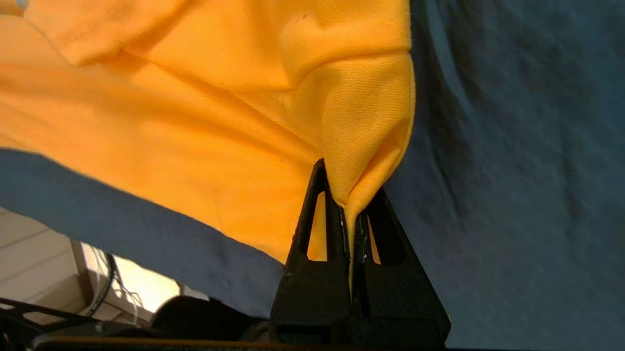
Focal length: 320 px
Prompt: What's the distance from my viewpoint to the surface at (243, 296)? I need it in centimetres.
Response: 21.0 cm

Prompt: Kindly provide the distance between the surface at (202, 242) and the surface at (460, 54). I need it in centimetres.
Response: 18.1 cm

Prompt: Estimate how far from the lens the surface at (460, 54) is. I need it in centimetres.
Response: 10.8 cm

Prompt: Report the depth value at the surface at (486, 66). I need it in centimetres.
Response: 10.5 cm

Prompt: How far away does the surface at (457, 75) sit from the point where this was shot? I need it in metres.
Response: 0.110 m

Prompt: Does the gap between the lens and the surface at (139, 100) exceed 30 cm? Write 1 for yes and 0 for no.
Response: 0

